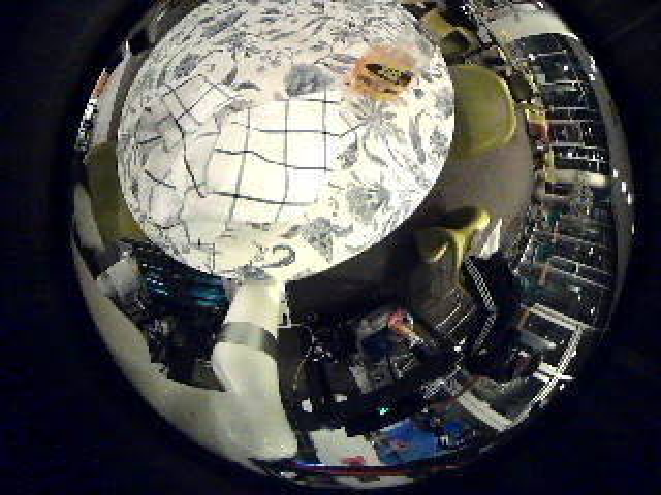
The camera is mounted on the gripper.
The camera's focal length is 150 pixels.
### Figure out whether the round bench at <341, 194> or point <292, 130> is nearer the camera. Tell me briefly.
That's point <292, 130>.

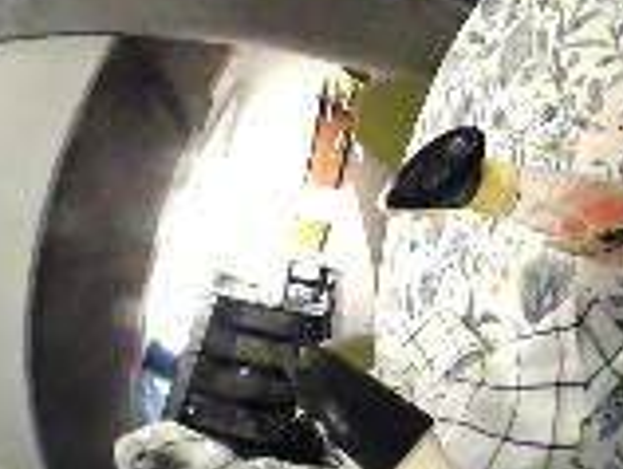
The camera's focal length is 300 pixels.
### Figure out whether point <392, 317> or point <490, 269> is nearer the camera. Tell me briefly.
That's point <490, 269>.

